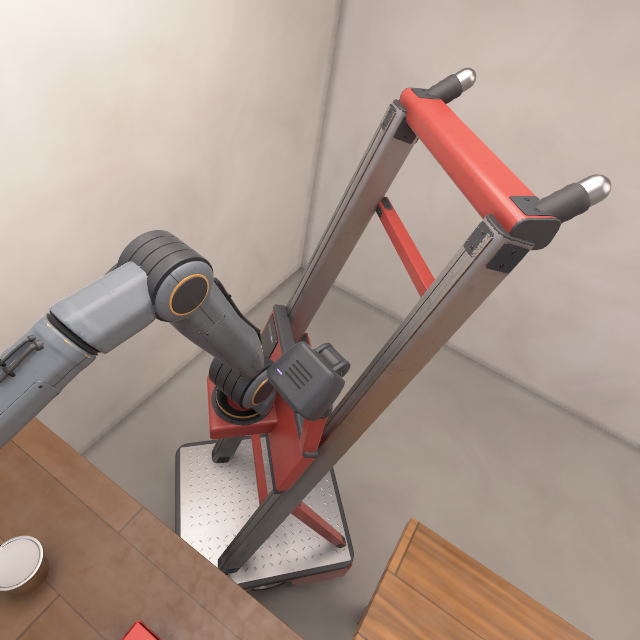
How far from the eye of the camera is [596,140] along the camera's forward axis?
5.266ft

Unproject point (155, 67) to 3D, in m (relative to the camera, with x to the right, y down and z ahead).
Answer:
(-0.460, -0.706, 1.218)

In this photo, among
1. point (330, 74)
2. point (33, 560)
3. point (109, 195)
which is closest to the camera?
point (33, 560)

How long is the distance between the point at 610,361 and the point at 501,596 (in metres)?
1.51

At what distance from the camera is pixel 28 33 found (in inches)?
36.28

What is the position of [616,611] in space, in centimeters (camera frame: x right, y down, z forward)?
(115.2, 113.2, 169.1)

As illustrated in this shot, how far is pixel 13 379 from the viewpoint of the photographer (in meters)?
0.50

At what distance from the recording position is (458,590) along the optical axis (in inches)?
38.26

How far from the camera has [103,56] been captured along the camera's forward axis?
1.08 metres

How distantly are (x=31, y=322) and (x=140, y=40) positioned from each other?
842mm

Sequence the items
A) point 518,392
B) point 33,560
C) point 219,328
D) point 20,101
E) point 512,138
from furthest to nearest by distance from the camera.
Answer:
point 518,392 > point 512,138 > point 20,101 > point 33,560 > point 219,328

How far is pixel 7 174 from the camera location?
102.3cm

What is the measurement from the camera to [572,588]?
172.5 cm

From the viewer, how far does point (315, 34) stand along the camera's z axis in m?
1.77

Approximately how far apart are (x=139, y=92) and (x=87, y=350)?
98.0 centimetres

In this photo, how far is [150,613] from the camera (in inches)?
33.87

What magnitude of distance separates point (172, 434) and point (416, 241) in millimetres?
1505

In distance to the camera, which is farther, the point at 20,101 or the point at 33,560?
the point at 20,101

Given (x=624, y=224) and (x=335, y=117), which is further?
(x=335, y=117)

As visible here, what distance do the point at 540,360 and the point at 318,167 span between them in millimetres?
1543

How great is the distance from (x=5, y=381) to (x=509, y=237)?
24.55 inches

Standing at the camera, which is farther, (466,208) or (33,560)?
(466,208)

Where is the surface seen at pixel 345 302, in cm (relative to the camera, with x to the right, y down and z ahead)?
(15.6, -10.7, 266.3)
